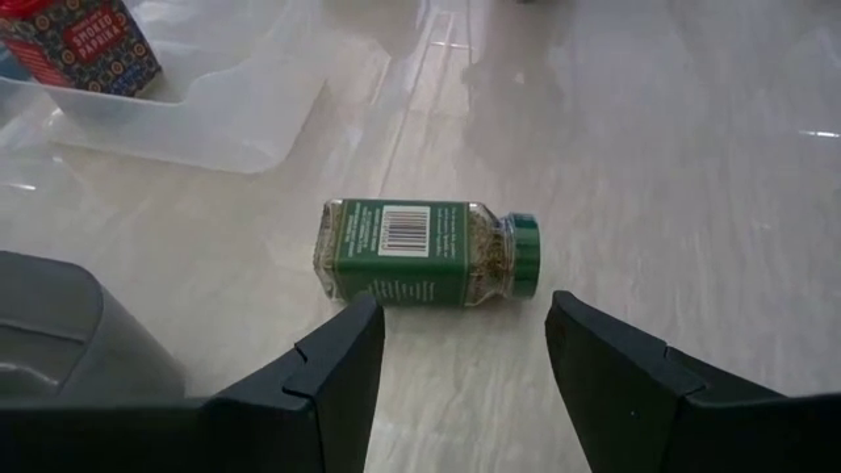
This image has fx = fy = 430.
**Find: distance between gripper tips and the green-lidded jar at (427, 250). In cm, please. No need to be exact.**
Roughly 9 cm.

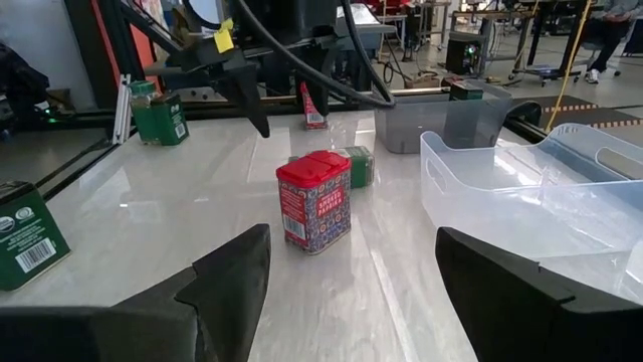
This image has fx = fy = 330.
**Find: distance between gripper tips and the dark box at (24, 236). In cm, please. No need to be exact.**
Roughly 33 cm.

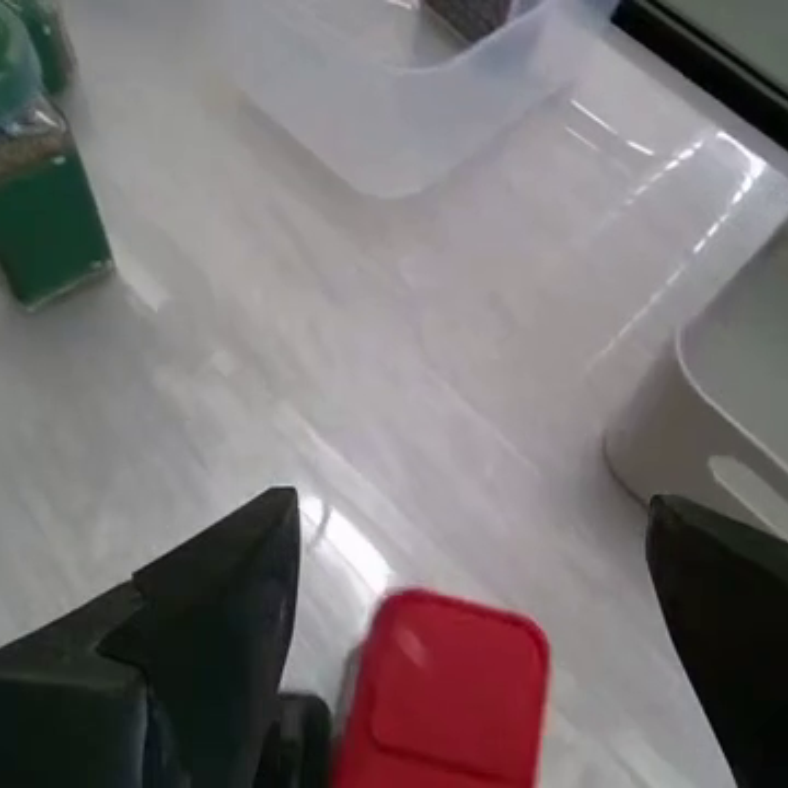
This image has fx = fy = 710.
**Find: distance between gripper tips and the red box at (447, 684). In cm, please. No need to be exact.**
Roughly 8 cm.

